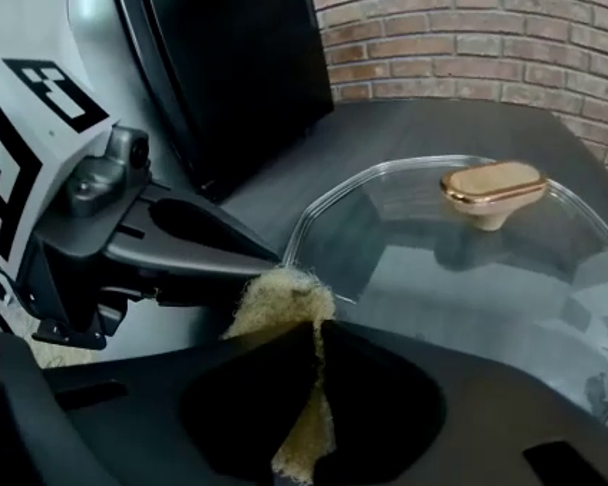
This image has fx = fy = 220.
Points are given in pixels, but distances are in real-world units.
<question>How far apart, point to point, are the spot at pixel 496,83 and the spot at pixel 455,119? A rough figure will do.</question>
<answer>I get 23 cm.</answer>
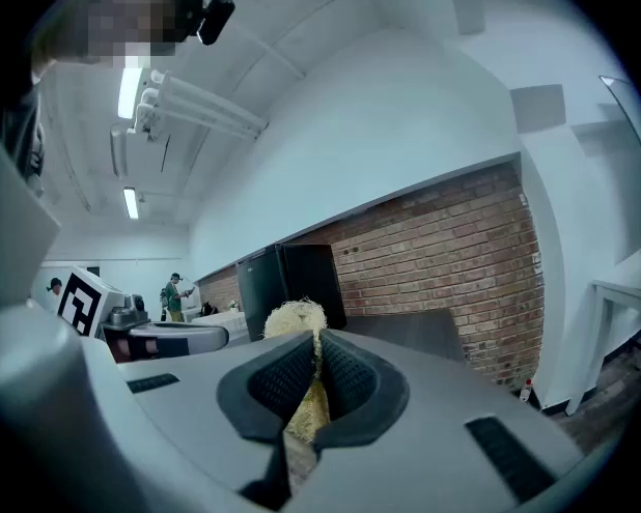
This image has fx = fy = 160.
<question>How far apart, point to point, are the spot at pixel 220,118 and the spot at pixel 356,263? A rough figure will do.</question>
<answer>I get 193 cm.</answer>
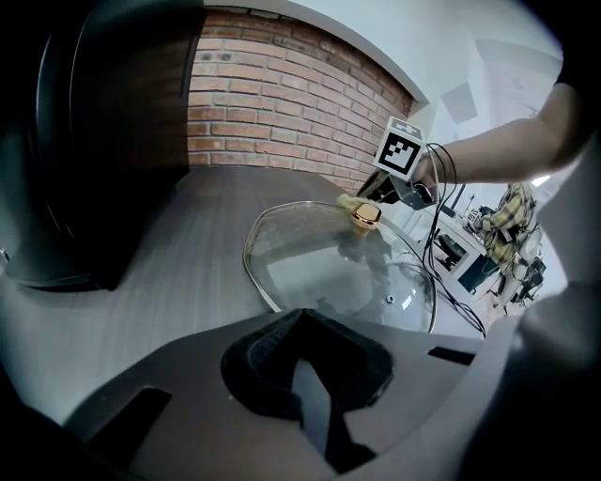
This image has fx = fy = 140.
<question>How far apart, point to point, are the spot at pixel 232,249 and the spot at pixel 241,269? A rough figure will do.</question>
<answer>I get 4 cm.</answer>
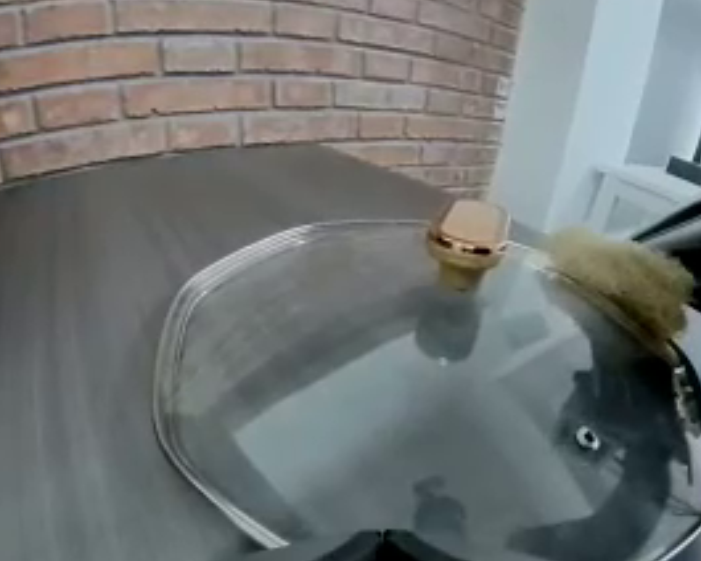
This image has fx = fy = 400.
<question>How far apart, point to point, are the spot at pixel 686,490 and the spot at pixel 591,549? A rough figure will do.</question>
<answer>I get 6 cm.</answer>
